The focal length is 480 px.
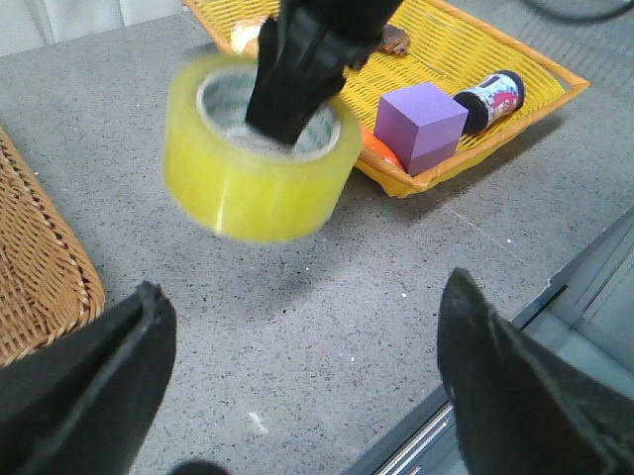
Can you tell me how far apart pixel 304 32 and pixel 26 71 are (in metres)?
0.503

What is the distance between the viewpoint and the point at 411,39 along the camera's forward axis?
0.651 meters

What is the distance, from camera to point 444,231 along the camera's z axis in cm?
43.7

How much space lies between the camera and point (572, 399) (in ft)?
0.230

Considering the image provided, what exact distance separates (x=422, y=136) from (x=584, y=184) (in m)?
0.188

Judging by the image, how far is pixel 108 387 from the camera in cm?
7.9

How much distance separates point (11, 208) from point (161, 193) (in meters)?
0.123

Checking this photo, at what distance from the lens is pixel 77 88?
1.879ft

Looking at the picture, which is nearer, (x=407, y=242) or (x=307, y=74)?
(x=307, y=74)

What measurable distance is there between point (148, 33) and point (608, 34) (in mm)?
693

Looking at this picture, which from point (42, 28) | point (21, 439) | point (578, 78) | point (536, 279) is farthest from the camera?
point (42, 28)

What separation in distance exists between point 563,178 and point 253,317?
34.7 cm

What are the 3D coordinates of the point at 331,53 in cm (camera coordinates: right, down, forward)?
(0.7, -8.1, 24.3)

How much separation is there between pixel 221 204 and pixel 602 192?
407 millimetres

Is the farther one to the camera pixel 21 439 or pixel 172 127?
pixel 172 127

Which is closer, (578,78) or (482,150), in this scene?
(482,150)

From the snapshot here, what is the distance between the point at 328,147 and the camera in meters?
0.269

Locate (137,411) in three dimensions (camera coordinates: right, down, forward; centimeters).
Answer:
(-3.3, 3.6, 9.0)

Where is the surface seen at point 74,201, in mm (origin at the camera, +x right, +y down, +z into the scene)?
(-219, -13, 441)

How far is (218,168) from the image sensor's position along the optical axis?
0.241 meters

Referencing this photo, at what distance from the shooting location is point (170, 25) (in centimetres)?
70.1

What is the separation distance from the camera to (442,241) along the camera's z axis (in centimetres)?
42.8

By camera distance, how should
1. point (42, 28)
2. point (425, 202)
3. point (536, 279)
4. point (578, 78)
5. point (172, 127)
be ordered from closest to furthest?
point (172, 127), point (536, 279), point (425, 202), point (578, 78), point (42, 28)
